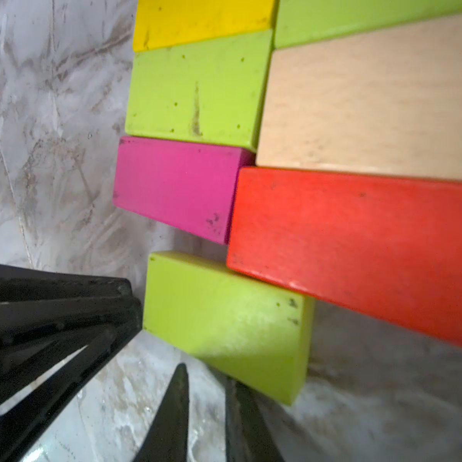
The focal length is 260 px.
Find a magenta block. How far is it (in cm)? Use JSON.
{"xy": [175, 178], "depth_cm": 9.1}
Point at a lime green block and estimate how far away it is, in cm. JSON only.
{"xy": [237, 321], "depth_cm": 7.8}
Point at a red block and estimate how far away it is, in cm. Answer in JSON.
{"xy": [411, 252], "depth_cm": 5.3}
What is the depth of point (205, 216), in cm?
8.4
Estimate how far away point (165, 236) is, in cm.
11.6
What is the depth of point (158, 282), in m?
0.098
